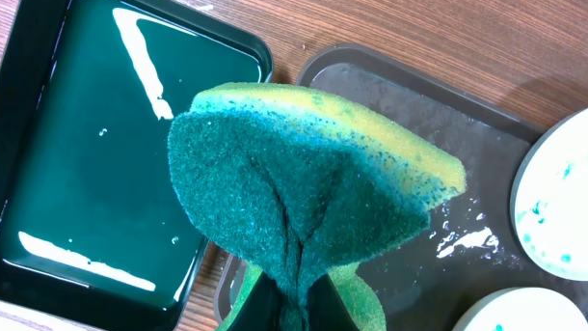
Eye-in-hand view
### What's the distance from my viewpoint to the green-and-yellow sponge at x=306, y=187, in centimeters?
7.1 cm or so.

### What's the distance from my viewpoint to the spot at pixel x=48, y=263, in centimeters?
28.2 cm or so.

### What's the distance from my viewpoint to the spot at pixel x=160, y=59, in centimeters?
27.3 cm or so.

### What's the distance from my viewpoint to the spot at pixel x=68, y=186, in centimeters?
27.7 cm or so.

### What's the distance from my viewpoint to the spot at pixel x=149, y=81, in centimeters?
27.5 cm or so.

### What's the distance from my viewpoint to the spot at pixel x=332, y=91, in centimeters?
28.9 cm or so.

